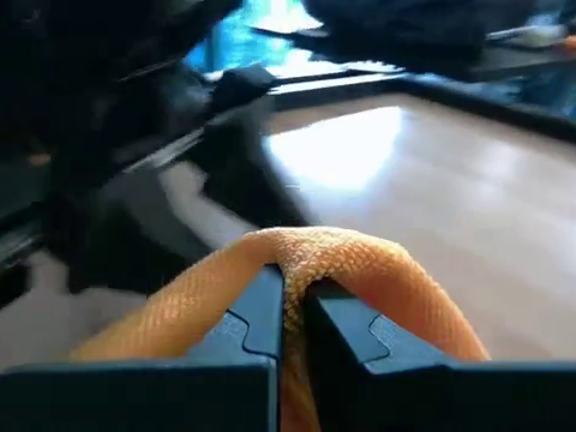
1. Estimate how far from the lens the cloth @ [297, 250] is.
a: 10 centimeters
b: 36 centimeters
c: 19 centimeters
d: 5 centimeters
a: 10 centimeters
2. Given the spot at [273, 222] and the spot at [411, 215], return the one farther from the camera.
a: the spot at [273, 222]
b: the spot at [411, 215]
b: the spot at [411, 215]
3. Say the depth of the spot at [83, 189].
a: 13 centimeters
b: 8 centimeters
a: 13 centimeters
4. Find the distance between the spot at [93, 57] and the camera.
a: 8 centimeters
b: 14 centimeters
b: 14 centimeters
